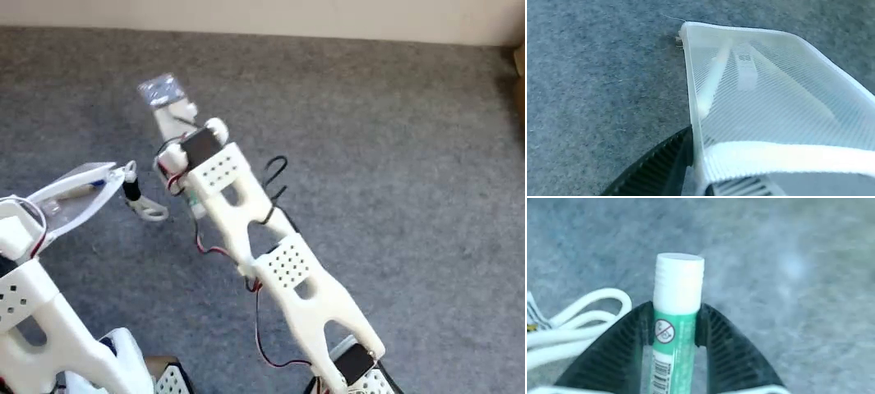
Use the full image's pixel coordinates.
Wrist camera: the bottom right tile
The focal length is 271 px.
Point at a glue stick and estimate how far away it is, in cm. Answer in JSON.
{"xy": [678, 285], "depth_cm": 11.6}
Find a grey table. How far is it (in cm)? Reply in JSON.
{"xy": [778, 203], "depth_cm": 17.4}
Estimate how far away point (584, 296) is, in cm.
18.4
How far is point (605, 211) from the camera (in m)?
0.183
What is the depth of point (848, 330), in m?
0.176
